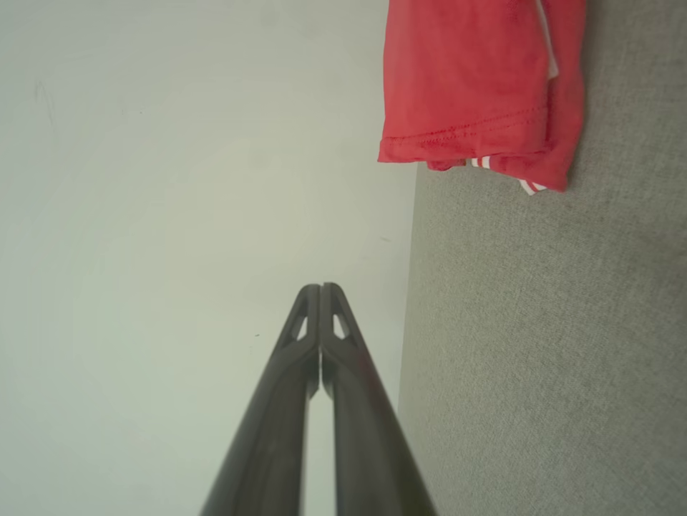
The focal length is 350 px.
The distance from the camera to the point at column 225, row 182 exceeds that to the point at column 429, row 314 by 171 mm.
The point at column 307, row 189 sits 582 mm from the camera.
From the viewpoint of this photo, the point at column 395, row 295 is 647 mm away.
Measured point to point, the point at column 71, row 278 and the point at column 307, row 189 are 443 mm apart.
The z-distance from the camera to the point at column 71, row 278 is 597 mm.
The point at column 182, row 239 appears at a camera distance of 591 mm.
